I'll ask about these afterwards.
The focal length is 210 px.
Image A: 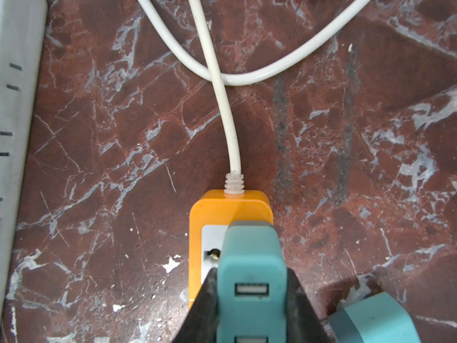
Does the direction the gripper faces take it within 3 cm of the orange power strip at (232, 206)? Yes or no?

yes

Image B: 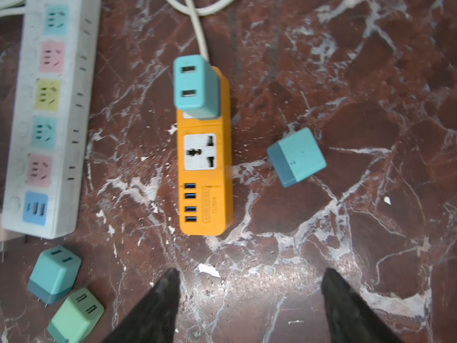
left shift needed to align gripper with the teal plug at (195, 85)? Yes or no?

yes

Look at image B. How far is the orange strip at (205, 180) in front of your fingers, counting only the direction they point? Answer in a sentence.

For the fingertips to be even with the orange strip at (205, 180), the arm must advance 11.8 cm.

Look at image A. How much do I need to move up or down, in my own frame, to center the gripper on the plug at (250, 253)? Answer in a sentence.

Looking through the wrist camera, the vertical separation between the gripper's forward line and the plug at (250, 253) is 2.2 cm up.

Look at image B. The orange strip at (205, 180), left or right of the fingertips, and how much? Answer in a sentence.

The left/right gap between the gripper fingers and the orange strip at (205, 180) measures 4.1 cm to the left.

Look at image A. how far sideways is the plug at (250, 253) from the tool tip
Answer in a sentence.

Compared with the fingertips, the plug at (250, 253) sits off to the side by 0.2 cm to the right.

